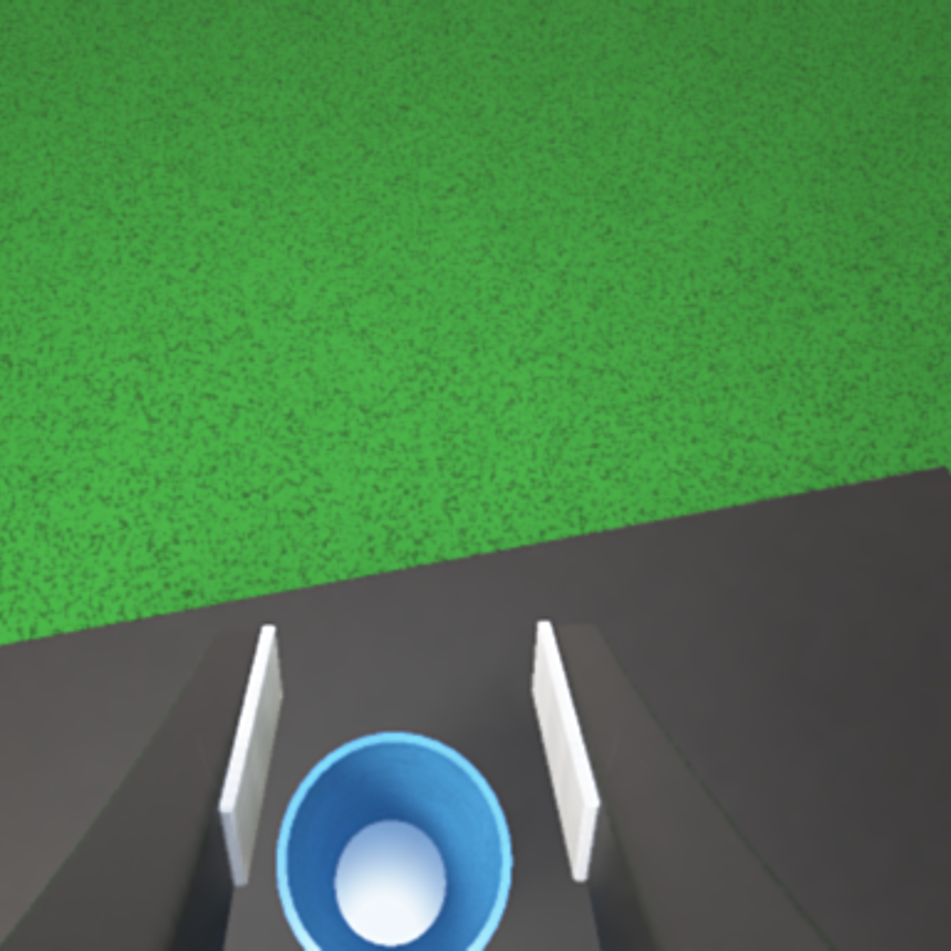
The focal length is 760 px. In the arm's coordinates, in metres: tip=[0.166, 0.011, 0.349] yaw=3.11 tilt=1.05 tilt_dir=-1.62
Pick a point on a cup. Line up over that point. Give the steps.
Cup: at (395, 850)
Spot straight below the gripper: (387, 867)
Error right in the image ~ 0.003 m
Error up in the image ~ 0.007 m
Image right, in the arm's axes = (cos(yaw), sin(yaw)) = (cos(3.11), sin(3.11)) = (-1.000, 0.032)
Image up, in the arm's axes = (-sin(yaw), cos(yaw)) = (-0.032, -1.000)
Move = error right * image right + error up * image up = 0.003 * (-1.000, 0.032) + 0.007 * (-0.032, -1.000) = (-0.003, -0.007) m
New position = tip + move = (0.166, 0.011) + (-0.003, -0.007) = (0.163, 0.004) m
Length of the move = sqrt((-0.003)**2 + (-0.007)**2) = 0.008 m
Already lined up (within 0.02 m)? 0.008 < 0.02, so yes
